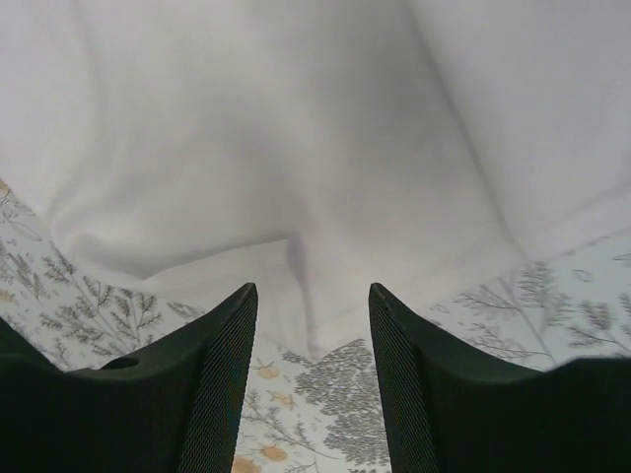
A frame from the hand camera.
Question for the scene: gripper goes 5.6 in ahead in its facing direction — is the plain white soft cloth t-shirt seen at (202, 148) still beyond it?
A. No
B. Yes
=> A
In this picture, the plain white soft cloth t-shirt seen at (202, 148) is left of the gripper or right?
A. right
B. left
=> B
